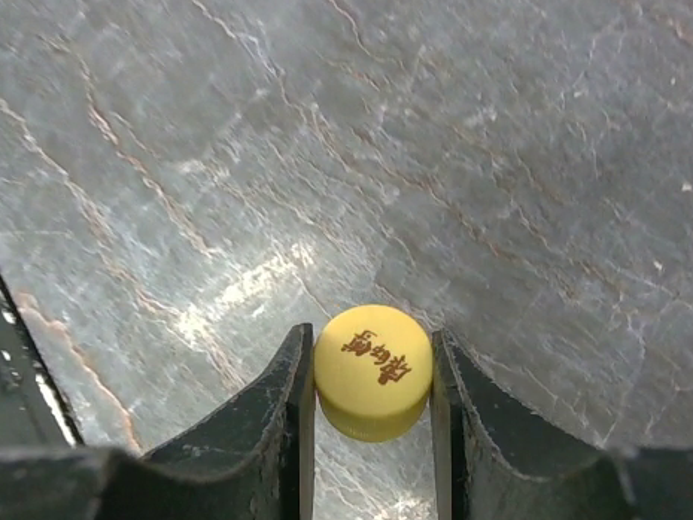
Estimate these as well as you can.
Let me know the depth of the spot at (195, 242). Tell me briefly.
The estimated depth of the spot at (195, 242) from the camera is 209 mm.
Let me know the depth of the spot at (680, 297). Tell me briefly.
The estimated depth of the spot at (680, 297) from the camera is 171 mm.
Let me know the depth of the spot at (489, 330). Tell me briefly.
The estimated depth of the spot at (489, 330) from the camera is 183 mm.
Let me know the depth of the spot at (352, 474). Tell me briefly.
The estimated depth of the spot at (352, 474) from the camera is 189 mm.
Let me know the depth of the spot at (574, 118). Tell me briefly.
The estimated depth of the spot at (574, 118) from the camera is 183 mm.
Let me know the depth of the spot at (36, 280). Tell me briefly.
The estimated depth of the spot at (36, 280) from the camera is 222 mm.
